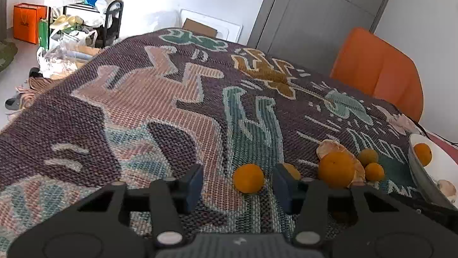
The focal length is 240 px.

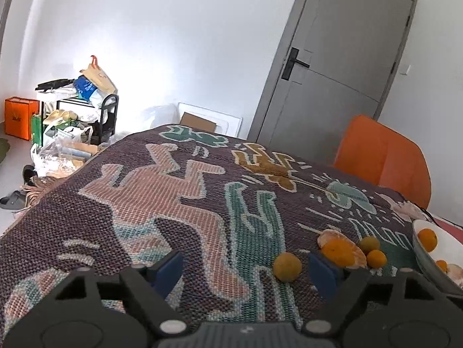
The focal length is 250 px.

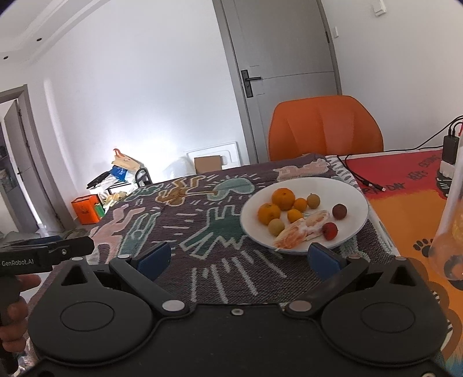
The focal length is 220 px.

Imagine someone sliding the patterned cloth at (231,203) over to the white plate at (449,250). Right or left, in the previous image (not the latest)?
right
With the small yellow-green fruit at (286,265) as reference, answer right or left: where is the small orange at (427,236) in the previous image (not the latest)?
right
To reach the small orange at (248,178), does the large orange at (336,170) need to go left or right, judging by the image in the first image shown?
left
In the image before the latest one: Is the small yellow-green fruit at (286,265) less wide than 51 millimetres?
yep
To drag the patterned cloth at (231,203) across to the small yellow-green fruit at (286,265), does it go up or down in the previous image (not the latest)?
down
